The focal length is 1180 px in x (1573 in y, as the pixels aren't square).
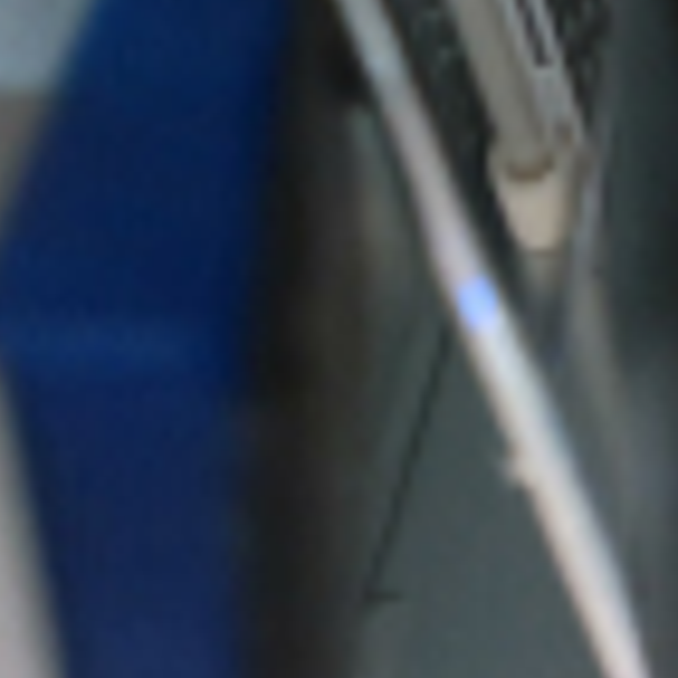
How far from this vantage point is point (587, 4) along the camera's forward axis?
0.18m

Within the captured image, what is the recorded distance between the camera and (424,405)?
0.20 meters

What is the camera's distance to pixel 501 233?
20.7cm

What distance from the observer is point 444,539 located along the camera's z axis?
18.8 centimetres

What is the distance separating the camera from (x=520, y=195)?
19.9 centimetres

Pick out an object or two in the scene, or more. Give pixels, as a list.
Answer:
- thin handle (501, 348)
